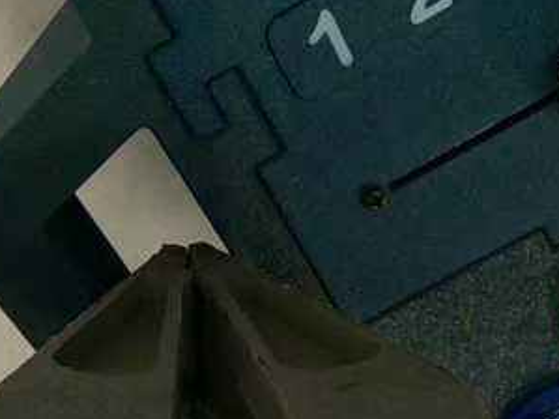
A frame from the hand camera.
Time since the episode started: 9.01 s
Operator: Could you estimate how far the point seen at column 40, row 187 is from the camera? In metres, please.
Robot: 0.128
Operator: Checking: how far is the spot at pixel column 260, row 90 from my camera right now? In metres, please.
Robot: 0.129
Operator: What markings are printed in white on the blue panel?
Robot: The numbers 1 and 2
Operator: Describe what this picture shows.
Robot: A dark gripper is held over a board with a numbered panel, a thin dark slot and a cutout that shows a pale surface.
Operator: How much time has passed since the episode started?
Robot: 9.01 s have passed since the episode started.
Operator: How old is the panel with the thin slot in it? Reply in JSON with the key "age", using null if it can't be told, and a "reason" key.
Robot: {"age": null, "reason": "The panel's age can't be told from the photo."}
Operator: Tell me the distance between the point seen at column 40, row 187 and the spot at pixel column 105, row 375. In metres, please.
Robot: 0.050
